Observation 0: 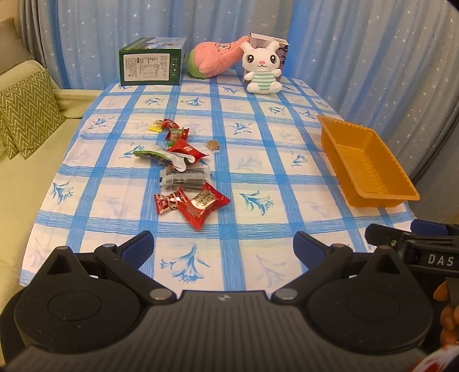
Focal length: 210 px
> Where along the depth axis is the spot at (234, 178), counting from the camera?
The distance from the camera to the spot at (234, 178) comes out to 39.0 cm.
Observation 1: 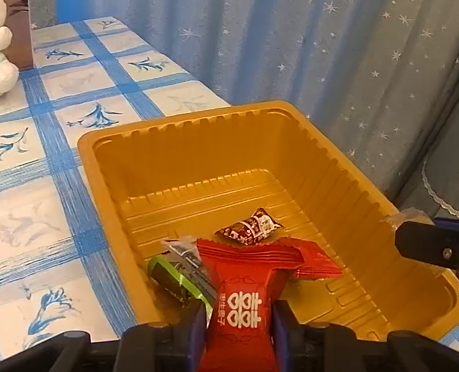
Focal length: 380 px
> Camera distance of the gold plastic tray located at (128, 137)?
From the lens, the gold plastic tray located at (128, 137) is about 31.9 cm away.
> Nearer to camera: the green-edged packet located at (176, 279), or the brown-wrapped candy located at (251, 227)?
In this photo, of the green-edged packet located at (176, 279) and the brown-wrapped candy located at (251, 227), the one closer to the camera is the green-edged packet.
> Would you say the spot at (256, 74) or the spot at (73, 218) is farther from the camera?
Looking at the spot at (256, 74) and the spot at (73, 218), the one further back is the spot at (256, 74).
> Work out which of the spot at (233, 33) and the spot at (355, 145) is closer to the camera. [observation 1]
Between the spot at (233, 33) and the spot at (355, 145), the one more in the foreground is the spot at (233, 33).
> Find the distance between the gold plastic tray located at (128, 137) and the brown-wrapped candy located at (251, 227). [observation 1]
The gold plastic tray located at (128, 137) and the brown-wrapped candy located at (251, 227) sit about 12.9 cm from each other.
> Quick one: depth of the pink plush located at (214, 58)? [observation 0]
The camera sees the pink plush located at (214, 58) at a depth of 63.4 cm.
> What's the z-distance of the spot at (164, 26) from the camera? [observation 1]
The distance from the camera to the spot at (164, 26) comes out to 75.6 cm.
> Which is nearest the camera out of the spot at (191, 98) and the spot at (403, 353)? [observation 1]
Between the spot at (191, 98) and the spot at (403, 353), the one more in the foreground is the spot at (403, 353).
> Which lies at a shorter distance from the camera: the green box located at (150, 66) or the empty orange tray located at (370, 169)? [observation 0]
Between the green box located at (150, 66) and the empty orange tray located at (370, 169), the one that comes first in depth is the empty orange tray.
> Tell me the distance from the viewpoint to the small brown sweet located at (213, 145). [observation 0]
Measured from the camera, the small brown sweet located at (213, 145) is 42.9 cm away.
